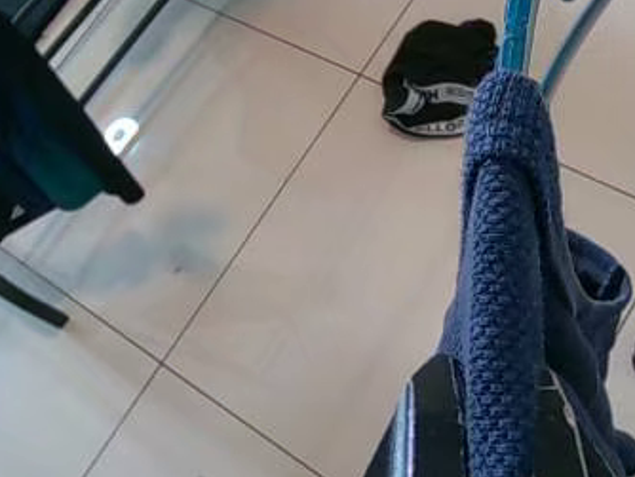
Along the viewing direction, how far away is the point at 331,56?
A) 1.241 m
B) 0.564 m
A
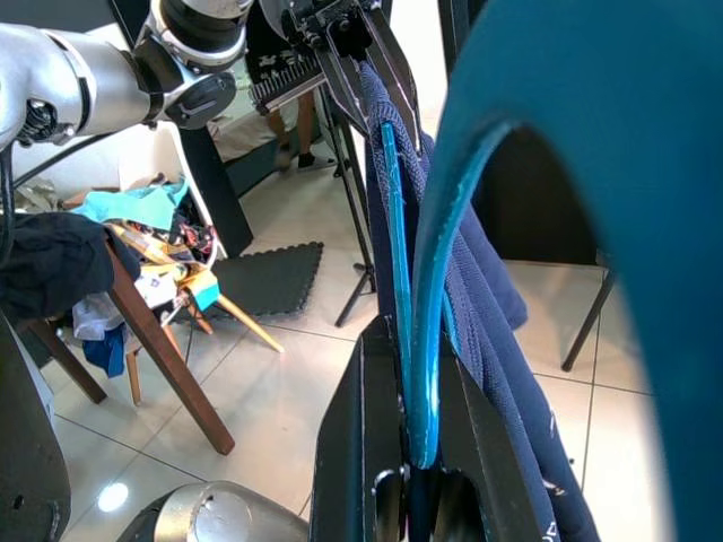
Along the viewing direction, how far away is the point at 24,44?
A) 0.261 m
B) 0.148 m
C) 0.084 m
A
